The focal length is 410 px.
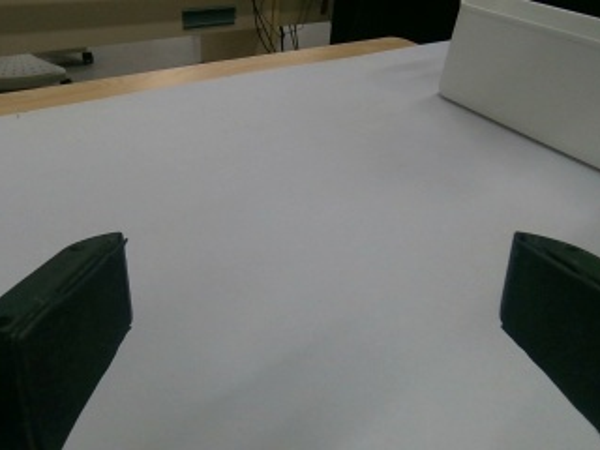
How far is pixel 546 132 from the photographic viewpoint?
0.387 metres

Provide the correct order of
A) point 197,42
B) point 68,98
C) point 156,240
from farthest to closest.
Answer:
point 197,42, point 68,98, point 156,240

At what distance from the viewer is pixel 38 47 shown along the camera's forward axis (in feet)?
3.843

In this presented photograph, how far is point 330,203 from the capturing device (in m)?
0.287

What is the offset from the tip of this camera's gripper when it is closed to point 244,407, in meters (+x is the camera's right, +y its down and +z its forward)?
(-0.025, 0.069, 0.056)

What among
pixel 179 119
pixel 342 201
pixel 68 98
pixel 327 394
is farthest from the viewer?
pixel 68 98

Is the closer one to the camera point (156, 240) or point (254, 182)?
point (156, 240)

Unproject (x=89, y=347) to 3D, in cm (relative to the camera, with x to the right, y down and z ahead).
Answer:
(-3.9, 2.3, 7.2)

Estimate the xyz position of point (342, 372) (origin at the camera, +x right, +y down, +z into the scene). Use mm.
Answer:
(19, 68, 189)

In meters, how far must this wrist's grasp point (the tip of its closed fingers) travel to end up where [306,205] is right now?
0.169

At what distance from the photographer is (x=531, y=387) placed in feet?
0.645

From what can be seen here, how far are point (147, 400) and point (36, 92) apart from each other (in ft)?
1.255

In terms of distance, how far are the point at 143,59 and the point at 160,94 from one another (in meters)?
1.907

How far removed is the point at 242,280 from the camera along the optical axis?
0.223 metres

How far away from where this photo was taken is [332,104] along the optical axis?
41.4 centimetres

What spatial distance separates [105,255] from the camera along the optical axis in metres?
0.079

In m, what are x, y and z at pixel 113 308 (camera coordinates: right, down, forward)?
(-0.039, 0.017, 0.082)

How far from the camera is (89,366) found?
0.239 ft

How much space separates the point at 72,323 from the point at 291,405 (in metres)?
0.127

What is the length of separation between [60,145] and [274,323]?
8.89 inches

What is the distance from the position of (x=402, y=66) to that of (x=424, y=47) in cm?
10.4

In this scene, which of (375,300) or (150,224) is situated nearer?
(375,300)

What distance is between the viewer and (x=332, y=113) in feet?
1.310

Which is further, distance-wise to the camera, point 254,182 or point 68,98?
point 68,98

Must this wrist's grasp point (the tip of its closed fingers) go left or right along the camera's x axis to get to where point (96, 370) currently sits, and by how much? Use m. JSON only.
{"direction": "left", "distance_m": 0.041}

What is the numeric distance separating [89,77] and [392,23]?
1.343m

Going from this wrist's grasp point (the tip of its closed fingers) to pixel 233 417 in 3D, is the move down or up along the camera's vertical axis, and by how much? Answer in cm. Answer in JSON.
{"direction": "down", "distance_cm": 7.2}
